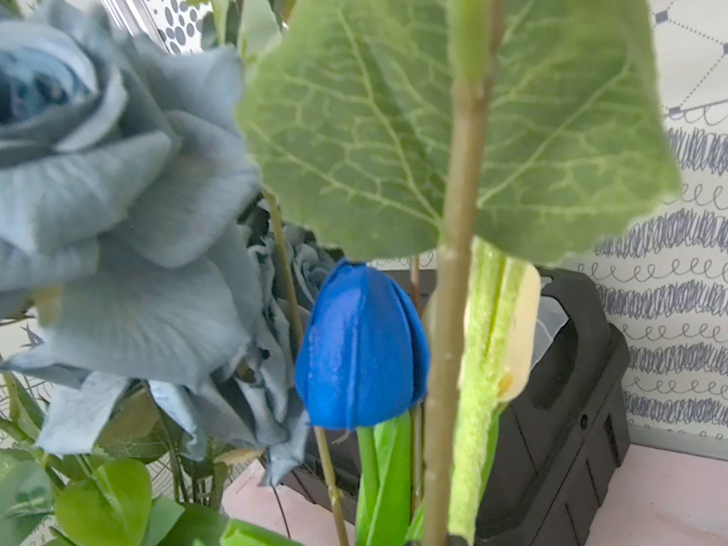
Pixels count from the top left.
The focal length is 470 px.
Find the distance between the surface at (362, 184) and the camera. Roughly is fine. Answer in a sentence. -> The scene depth at the surface at (362, 184) is 80 mm.
Does the surface at (242, 299) appear closer to the camera than the surface at (661, 487) in this picture? Return a boolean. -> true
The surface at (364, 52) or the surface at (653, 275): which one is nearer the camera? Answer in a sentence. -> The surface at (364, 52) and the surface at (653, 275) differ in depth, and the closer of them is the surface at (364, 52).
Estimate depth: the surface at (149, 128). Roughly is fine. Answer in a sentence. -> Along the camera's viewing axis, the surface at (149, 128) is 112 mm out.
For this image, determine the depth of the surface at (148, 470). Roughly is fine. Answer in a sentence. -> From where the picture was taken, the surface at (148, 470) is about 218 mm away.
Measure how far the surface at (661, 487) and the surface at (149, 128) are from each other. Roughly is fine. Answer in a sentence. -> Between the surface at (661, 487) and the surface at (149, 128), the distance is 424 mm.
How far off is the surface at (653, 275) from the surface at (362, 184)? Roughly is fine. Answer in a sentence. -> The surface at (362, 184) and the surface at (653, 275) are 361 mm apart.
